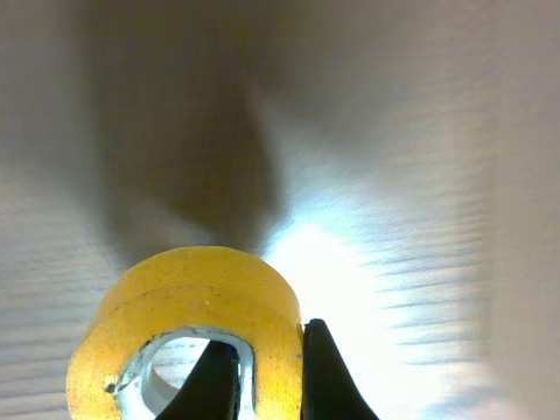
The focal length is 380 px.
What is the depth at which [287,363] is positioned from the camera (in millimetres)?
77

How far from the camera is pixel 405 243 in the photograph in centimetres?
12.7

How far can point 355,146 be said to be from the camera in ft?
0.38

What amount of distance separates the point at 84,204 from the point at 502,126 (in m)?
0.13

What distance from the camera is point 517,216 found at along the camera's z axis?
12.7cm

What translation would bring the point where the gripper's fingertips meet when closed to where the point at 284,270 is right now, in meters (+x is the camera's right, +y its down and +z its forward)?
(0.007, -0.014, 0.030)

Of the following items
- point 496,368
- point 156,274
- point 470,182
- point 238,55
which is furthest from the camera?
point 496,368

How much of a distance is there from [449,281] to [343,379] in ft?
0.28

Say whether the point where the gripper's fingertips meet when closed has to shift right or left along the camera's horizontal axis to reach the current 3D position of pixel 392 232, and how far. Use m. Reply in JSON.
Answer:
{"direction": "right", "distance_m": 0.042}

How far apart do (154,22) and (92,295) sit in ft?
0.28

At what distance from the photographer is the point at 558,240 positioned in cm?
13.3

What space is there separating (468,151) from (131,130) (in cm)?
10.0

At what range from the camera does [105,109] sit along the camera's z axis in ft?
0.33

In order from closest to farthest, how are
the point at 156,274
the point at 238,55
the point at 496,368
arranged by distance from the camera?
the point at 156,274, the point at 238,55, the point at 496,368

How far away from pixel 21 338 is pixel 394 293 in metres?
0.13

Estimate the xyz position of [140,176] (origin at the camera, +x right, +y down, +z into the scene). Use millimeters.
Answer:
(-41, -10, 109)

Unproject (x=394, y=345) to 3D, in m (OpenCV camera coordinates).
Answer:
(0.042, 0.050, 0.141)

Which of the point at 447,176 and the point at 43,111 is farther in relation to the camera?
the point at 447,176

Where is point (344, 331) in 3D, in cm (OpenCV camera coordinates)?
(2.3, 4.3, 13.6)

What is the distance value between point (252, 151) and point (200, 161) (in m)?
0.02

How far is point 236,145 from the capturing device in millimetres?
109

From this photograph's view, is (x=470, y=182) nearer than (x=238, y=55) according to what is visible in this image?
No

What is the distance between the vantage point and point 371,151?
115mm

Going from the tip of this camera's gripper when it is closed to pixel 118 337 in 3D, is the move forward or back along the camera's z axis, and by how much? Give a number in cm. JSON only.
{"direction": "back", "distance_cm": 1.9}

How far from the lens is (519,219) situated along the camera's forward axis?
12.8 centimetres

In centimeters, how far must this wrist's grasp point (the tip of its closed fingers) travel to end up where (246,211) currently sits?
4.0
